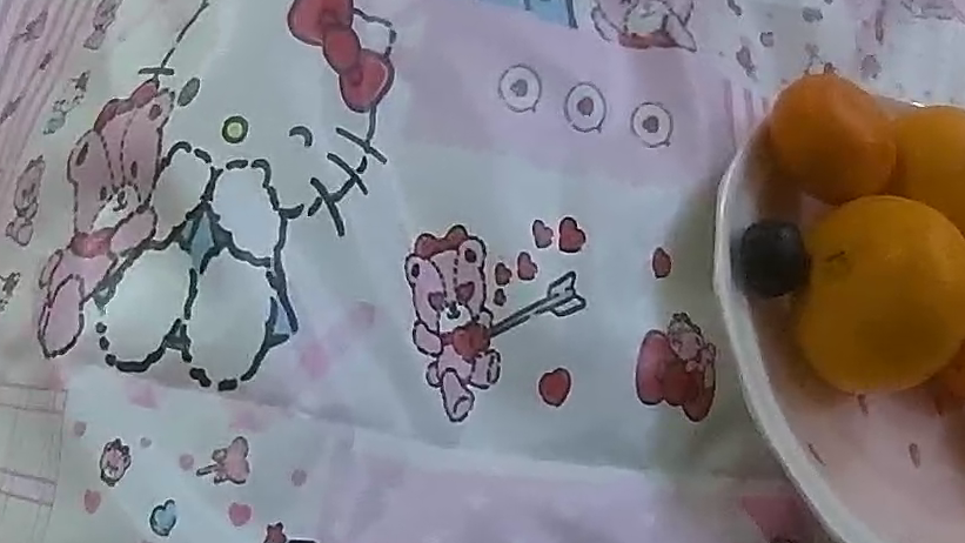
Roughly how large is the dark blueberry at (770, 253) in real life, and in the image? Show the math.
Real size ≈ 2.4 cm
Opposite edges: (770, 219), (770, 299)
Apparent size = 299 - 219 = 80 px
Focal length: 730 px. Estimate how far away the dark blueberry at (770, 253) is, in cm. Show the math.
Distance from the camera = focal length × real size / apparent size = 730 × 2.4 / 80 = 21.9 cm
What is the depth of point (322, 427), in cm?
17.4
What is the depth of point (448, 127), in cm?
20.8
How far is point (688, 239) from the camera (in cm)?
21.9
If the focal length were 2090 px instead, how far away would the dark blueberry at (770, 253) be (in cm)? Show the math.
Distance from the camera = focal length × real size / apparent size = 2090 × 2.4 / 80 = 62.7 cm
